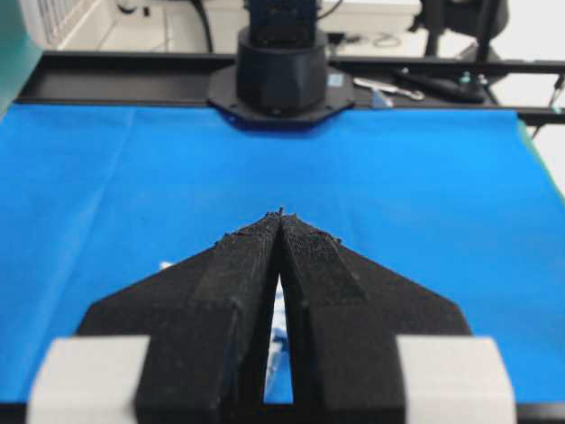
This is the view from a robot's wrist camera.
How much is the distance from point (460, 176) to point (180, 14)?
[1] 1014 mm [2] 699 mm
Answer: [1]
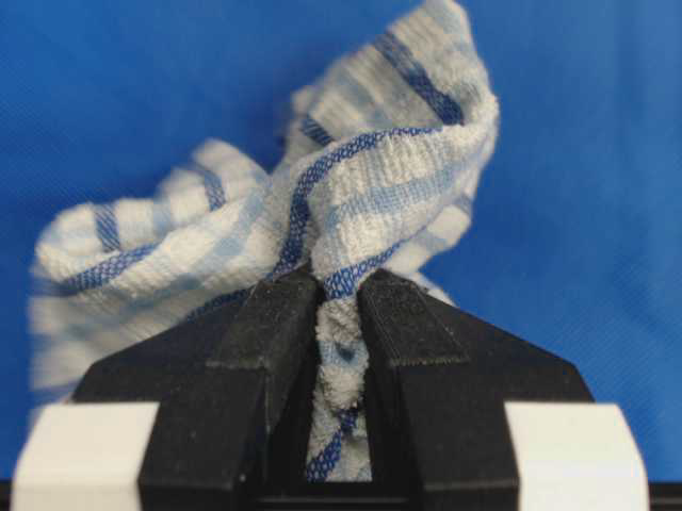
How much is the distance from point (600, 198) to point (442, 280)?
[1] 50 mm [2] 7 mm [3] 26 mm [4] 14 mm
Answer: [1]
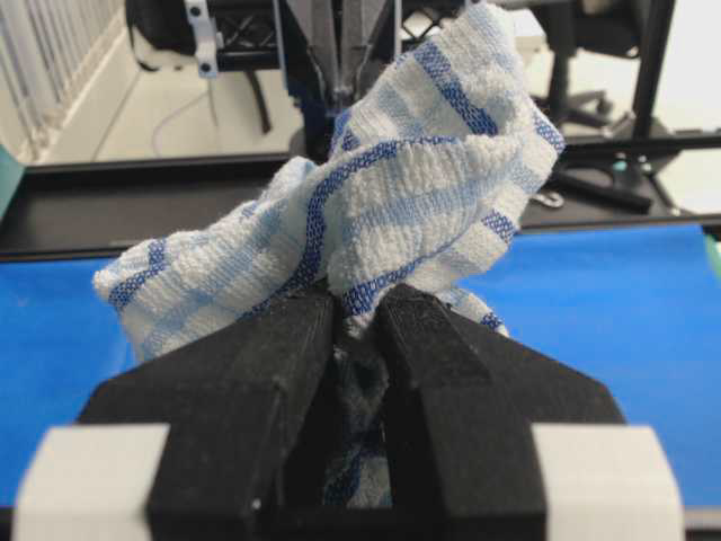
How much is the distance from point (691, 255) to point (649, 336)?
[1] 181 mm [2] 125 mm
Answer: [2]
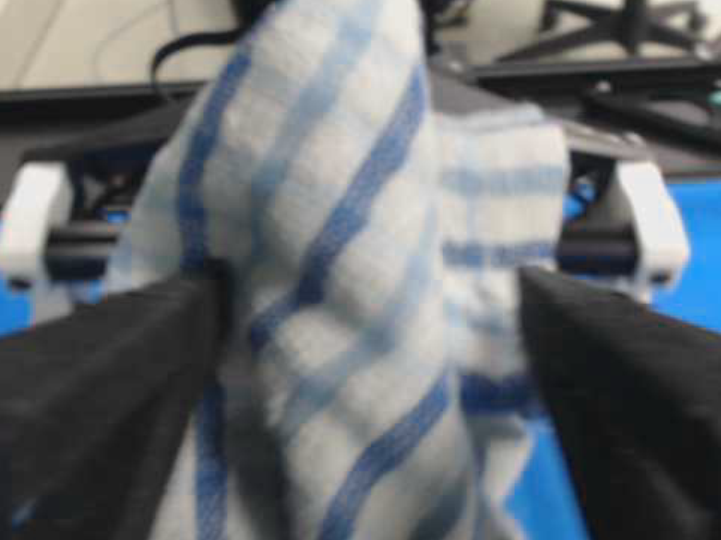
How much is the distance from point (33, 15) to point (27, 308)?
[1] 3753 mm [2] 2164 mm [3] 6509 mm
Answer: [2]
